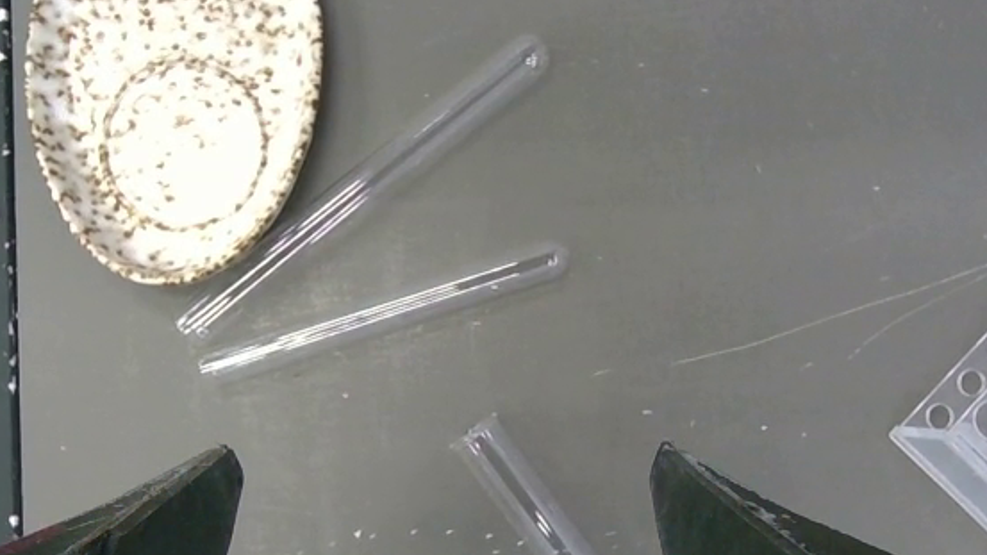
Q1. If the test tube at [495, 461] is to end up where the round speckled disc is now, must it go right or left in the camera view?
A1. Left.

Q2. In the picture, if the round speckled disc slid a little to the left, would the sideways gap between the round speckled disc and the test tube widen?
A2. Yes.

